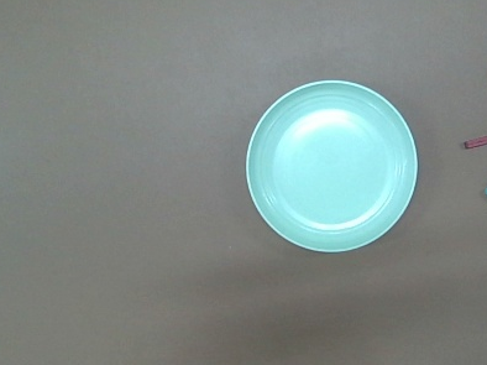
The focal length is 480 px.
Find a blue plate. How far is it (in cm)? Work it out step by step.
Pixel: (331, 151)
Endpoints: (271, 227), (392, 105)
Size in pixels = sqrt((392 - 271)^2 + (227 - 105)^2) = 172 px
Real size ≈ 19.8 cm
Depth = focal length * real size / size in pixels = 480 * 19.8 / 172 = 55.3 cm
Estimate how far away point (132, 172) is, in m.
0.580
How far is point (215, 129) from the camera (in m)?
0.572
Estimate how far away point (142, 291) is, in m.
0.602
